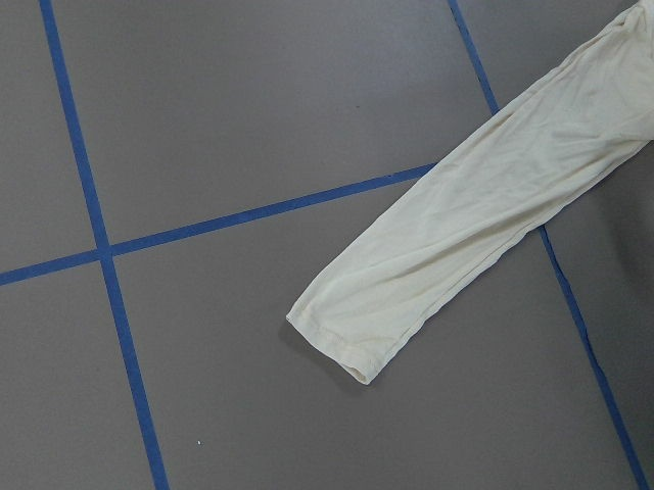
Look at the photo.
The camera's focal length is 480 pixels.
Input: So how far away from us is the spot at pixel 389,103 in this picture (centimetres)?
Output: 47.6 cm
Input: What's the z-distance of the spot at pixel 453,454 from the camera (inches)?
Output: 16.3 in
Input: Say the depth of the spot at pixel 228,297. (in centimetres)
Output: 40.9 cm
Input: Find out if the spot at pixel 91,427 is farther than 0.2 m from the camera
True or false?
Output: True
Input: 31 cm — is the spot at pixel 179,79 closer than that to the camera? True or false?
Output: False
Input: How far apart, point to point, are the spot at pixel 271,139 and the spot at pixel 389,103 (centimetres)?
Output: 12.6 cm
